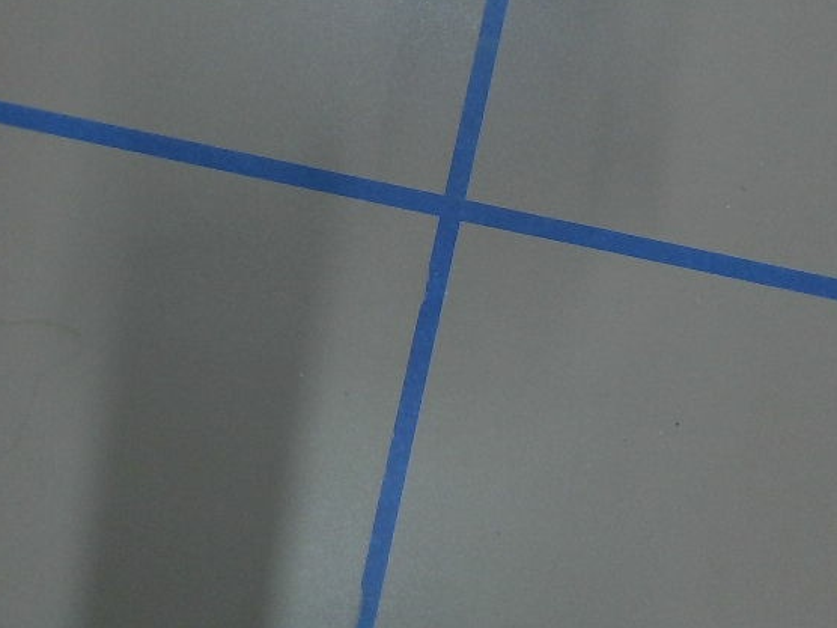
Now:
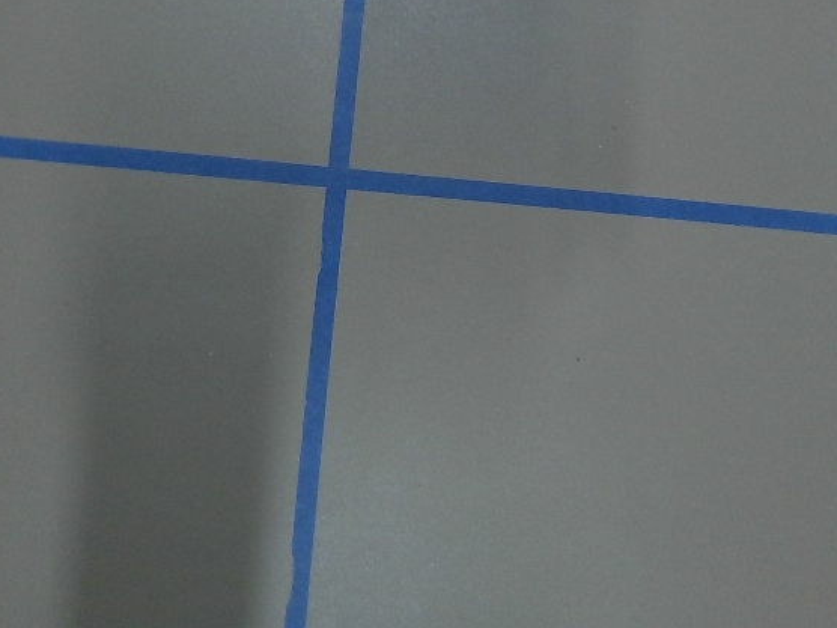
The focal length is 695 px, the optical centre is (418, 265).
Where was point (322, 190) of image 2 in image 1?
[435, 219]
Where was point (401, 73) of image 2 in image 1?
[530, 106]
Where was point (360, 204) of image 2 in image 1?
[473, 237]
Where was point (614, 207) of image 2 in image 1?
[734, 271]
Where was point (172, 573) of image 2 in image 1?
[237, 593]
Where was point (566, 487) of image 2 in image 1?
[648, 552]
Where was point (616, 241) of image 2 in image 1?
[731, 307]
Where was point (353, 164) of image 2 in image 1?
[470, 196]
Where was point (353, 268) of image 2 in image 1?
[457, 304]
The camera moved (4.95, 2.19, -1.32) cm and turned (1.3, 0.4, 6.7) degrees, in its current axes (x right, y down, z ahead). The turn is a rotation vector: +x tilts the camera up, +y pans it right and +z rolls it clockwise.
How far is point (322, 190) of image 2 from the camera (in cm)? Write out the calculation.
In image 1: (435, 219)
Lens distortion: small
With the camera's turn undone = (435, 219) rotated by (-1.3, -0.4, -6.7) degrees = (426, 233)
Shift in x = 426 - 322 = 104 px
Pixels from centre = 426 - 418 = 8 px
Depth = (focal length · move right - pixels from centre · move ahead) / shift = (695 · 4.95 - 8 · (-1.32)) / 104 = (3440.25 - (-10.56)) / 104 = 3450.81 / 104 = 33.2 cm
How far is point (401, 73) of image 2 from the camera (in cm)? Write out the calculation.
In image 1: (530, 106)
Lens distortion: small
With the camera's turn undone = (530, 106) rotated by (-1.3, -0.4, -6.7) degrees = (506, 111)
Shift in x = 506 - 401 = 105 px
Pixels from centre = 506 - 418 = 88 px
Depth = (focal length · move right - pixels from centre · move ahead) / shift = (695 · 4.95 - 88 · (-1.32)) / 105 = (3440.25 - (-116.16)) / 105 = 3556.41 / 105 = 33.9 cm
